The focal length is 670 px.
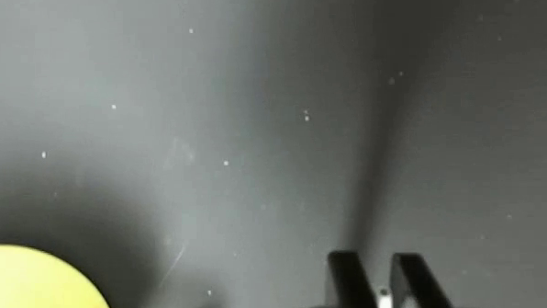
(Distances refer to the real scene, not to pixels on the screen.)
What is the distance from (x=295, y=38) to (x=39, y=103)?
9.8 centimetres

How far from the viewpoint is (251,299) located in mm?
282

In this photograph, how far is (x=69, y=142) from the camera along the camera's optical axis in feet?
0.847

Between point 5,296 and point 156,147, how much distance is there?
7.8 centimetres

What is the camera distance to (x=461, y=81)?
10.22 inches

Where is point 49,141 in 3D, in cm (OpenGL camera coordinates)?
(-8.6, 0.5, -25.8)

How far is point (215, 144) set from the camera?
0.859 feet

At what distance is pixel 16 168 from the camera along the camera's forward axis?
26.0 cm

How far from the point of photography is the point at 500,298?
0.945ft

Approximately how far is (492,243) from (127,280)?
15.3 cm

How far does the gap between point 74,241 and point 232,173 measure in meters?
0.071

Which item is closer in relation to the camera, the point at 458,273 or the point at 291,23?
the point at 291,23

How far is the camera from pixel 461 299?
287 millimetres

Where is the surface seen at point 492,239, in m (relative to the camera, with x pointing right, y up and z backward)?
(0.091, -0.036, -0.280)

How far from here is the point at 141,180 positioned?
0.264 m

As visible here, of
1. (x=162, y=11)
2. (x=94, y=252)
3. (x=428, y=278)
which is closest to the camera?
(x=428, y=278)

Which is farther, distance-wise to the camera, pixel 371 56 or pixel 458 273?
pixel 458 273

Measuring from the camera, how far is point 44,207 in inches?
10.44

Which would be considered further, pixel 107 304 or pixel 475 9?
pixel 107 304

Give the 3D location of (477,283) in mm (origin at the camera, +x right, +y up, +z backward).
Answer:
(87, -55, -285)

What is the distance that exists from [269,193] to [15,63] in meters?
0.107

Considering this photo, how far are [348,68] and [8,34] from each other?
0.124 metres

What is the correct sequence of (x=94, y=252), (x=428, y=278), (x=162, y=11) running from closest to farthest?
(x=428, y=278), (x=162, y=11), (x=94, y=252)
